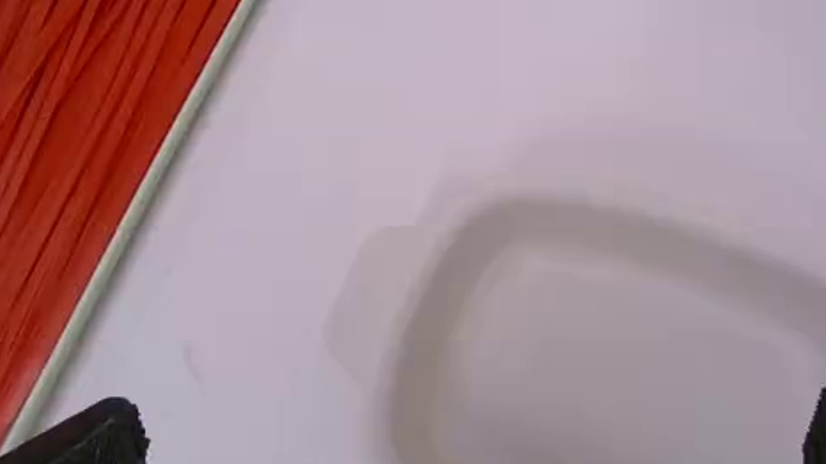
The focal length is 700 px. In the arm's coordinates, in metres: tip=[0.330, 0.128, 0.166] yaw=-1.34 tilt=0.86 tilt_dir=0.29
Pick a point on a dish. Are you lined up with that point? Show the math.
Dish: pixel (615, 363)
Spot straight below the gripper: (514, 461)
Gap right in the image ≈ 0.043 m
Gap up in the image ≈ 0.037 m
Image right, in the arm's axes = (cos(yaw), sin(yaw)) = (cos(-1.34), sin(-1.34)) = (0.229, -0.973)
Image up, in the arm's axes = (-sin(yaw), cos(yaw)) = (0.973, 0.229)
Move = gap right * image right + gap up * image up = 0.043 * (0.229, -0.973) + 0.037 * (0.973, 0.229) = (0.046, -0.033) m
Goal = tip + move = (0.330, 0.128) + (0.046, -0.033) = (0.376, 0.095) m
Length of the move = sqrt(0.046^2 + (-0.033)^2) = 0.057 m
Lined up (within 0.02 m)? 0.057 >= 0.02, so no
